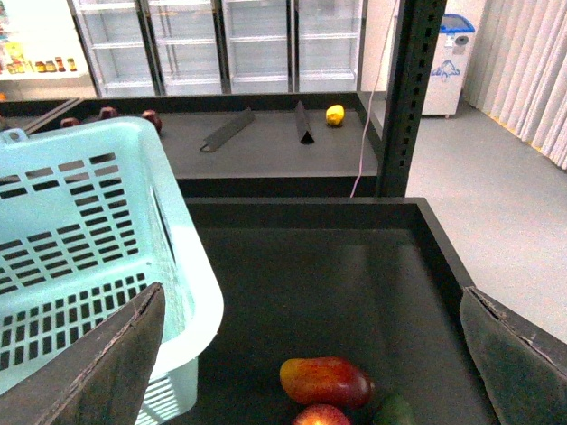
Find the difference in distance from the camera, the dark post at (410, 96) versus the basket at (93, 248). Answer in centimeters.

26cm

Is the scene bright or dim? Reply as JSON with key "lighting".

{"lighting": "bright"}

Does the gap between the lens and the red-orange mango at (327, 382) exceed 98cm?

No

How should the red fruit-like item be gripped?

Gently, around its sides, without squeezing hard.

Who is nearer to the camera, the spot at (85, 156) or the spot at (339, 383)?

The spot at (85, 156)

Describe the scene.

A pale mint-green basket with slotted sides stands on the left of a dark, raised-edge surface, with red and dark green fruit-like items near the bottom. Behind it is another dark tray-like surface holding a few items, including a small yellow one. Shelving and a light floor are visible in the background.

